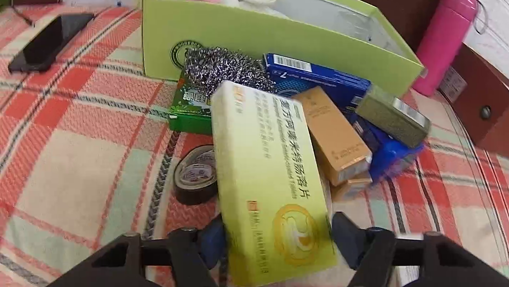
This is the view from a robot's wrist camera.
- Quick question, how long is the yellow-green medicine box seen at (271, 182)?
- About 4.1 inches.
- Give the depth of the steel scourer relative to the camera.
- About 7.3 inches.
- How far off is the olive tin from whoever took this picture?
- About 7.7 inches.
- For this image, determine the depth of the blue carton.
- About 8.7 inches.
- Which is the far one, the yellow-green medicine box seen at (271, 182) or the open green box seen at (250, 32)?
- The open green box.
